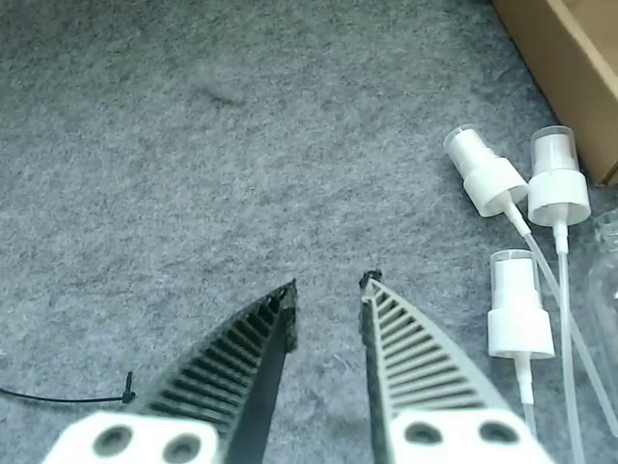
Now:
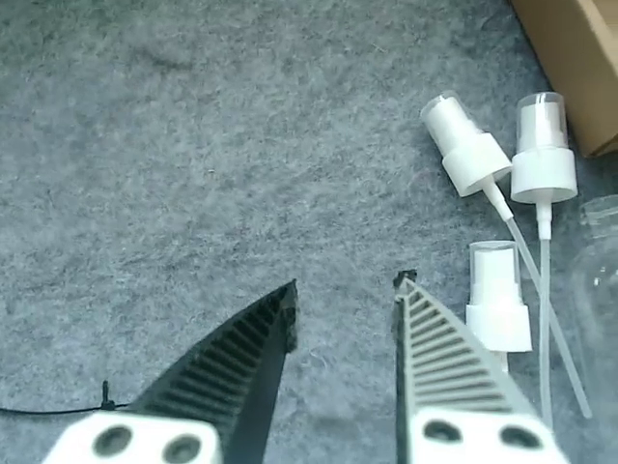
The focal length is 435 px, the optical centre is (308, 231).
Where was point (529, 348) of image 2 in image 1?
[552, 355]
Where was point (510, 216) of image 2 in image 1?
[528, 231]
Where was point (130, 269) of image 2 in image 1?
[169, 270]
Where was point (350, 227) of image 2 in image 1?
[376, 241]
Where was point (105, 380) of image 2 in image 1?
[130, 372]
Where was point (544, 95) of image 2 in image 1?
[555, 128]
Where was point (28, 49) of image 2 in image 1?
[105, 86]
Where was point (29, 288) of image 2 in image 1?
[73, 283]
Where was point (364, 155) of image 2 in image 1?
[391, 179]
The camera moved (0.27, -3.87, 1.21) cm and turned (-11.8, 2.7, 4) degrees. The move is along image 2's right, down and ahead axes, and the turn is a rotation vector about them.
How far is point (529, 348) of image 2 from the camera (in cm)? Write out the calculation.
Same point in image 1: (552, 355)
Lens distortion: small
Corrected for the turn = (552, 355) rotated by (11.8, -2.7, -4) degrees = (523, 245)
Shift in y = 245 - 348 = -103 px
Pixels from centre = 245 - 231 = 14 px
Depth = (focal length × move down - pixels from centre × move ahead) / shift = (435 × (-3.87) - 14 × 1.21) / (-103) = (-1683.45 - 16.94) / (-103) = -1700.39 / (-103) = 16.5 cm
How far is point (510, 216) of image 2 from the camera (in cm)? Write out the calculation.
Same point in image 1: (528, 231)
Lens distortion: small
Corrected for the turn = (528, 231) rotated by (11.8, -2.7, -4) degrees = (504, 126)
Shift in y = 126 - 216 = -90 px
Pixels from centre = 126 - 231 = -105 px
Depth = (focal length × move down - pixels from centre × move ahead) / shift = (435 × (-3.87) - (-105) × 1.21) / (-90) = (-1683.45 - (-127.05)) / (-90) = -1556.4 / (-90) = 17.3 cm
